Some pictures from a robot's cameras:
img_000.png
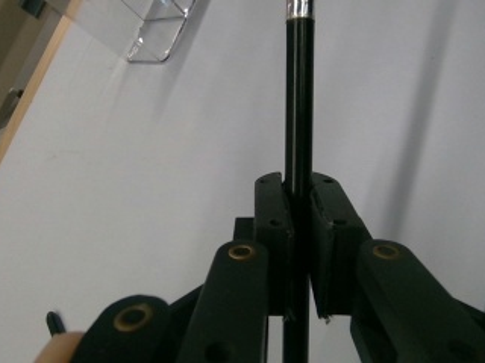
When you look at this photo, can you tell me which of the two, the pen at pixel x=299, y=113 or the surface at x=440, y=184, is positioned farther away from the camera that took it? The surface at x=440, y=184.
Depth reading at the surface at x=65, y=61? 36.0 cm from the camera.
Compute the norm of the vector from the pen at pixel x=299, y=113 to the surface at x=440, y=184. Just about 9.0 cm.
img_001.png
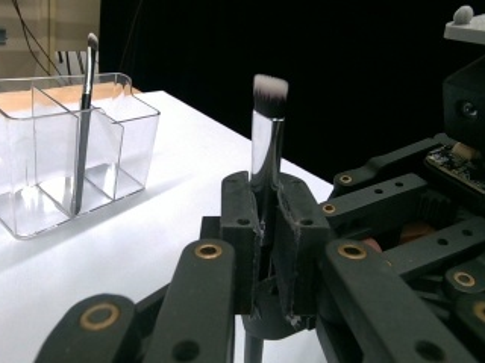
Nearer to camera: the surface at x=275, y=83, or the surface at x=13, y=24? Should be the surface at x=275, y=83.
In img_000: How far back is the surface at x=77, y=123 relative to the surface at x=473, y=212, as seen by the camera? About 18.1 cm.
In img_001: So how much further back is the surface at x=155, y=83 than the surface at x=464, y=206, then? That's about 118.2 cm.
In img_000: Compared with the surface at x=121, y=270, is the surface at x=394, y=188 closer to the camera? Yes.
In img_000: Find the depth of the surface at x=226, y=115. Its depth is about 21.2 cm.
